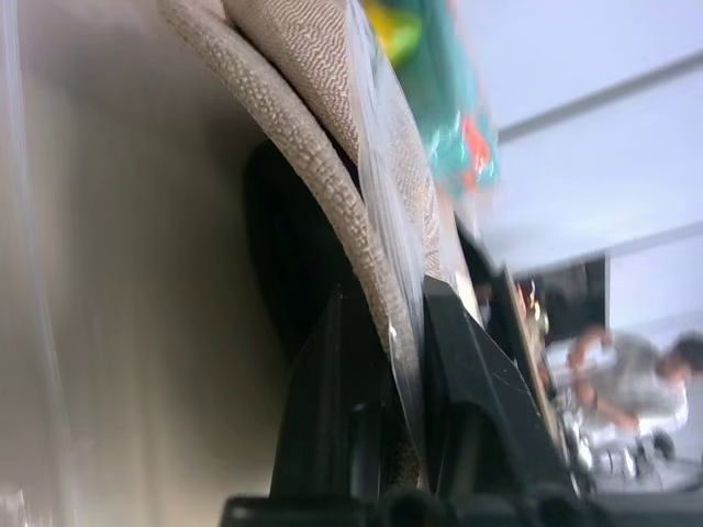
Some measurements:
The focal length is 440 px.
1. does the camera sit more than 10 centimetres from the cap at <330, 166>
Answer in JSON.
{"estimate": false}
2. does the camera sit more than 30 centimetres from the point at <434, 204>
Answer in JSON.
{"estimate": false}
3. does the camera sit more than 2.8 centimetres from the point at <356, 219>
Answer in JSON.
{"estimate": true}
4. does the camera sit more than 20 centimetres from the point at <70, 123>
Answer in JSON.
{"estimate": false}
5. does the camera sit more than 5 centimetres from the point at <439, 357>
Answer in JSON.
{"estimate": true}
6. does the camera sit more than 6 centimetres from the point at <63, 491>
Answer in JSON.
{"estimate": true}
